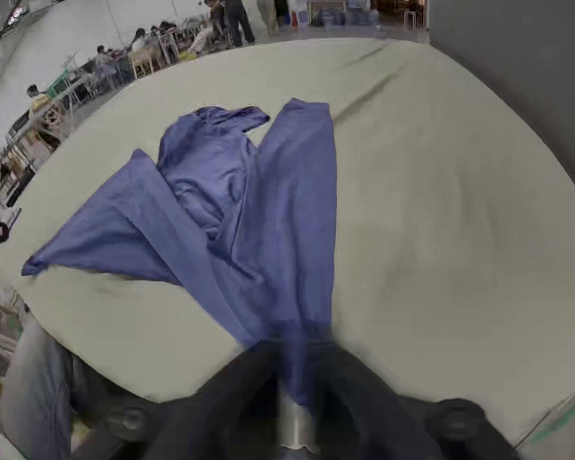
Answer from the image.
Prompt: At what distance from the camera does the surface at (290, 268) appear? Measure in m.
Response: About 0.243m

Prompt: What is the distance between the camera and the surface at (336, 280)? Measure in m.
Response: About 0.231m

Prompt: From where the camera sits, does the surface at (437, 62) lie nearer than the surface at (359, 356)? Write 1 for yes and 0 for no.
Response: 0

